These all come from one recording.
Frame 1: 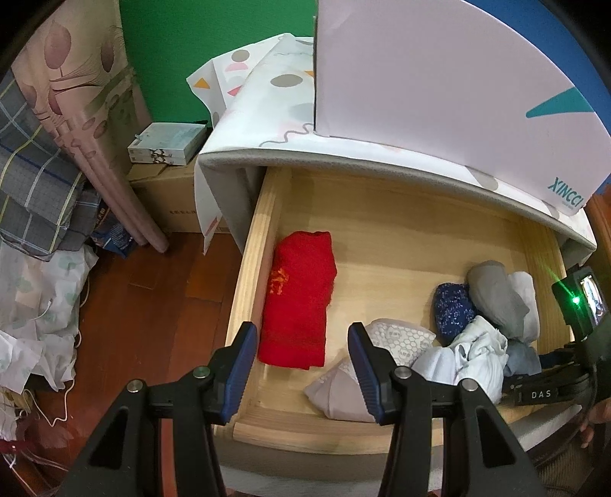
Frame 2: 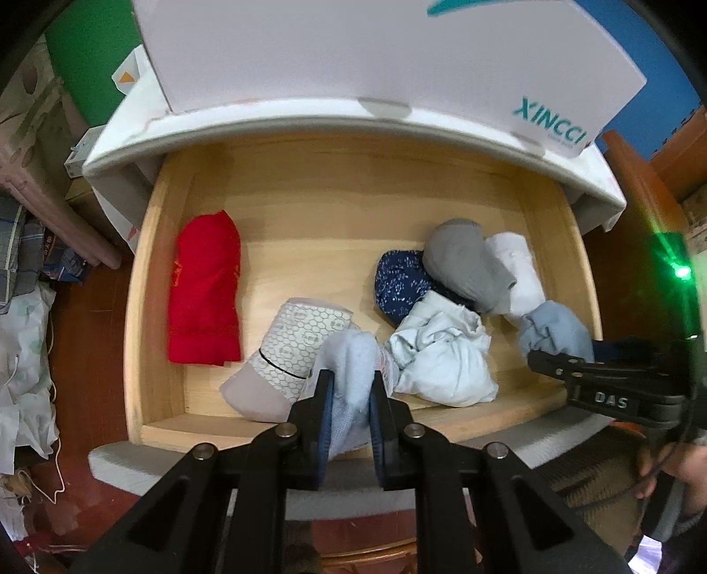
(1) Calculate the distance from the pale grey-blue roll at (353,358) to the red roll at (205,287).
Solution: 13.5 centimeters
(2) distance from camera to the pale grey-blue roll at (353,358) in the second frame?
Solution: 10.8 centimeters
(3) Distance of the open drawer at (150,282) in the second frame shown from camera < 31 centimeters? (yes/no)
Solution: yes
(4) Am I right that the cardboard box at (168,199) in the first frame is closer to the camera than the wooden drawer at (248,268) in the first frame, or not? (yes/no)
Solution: no
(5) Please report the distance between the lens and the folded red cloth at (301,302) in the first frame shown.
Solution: 18.8 centimeters
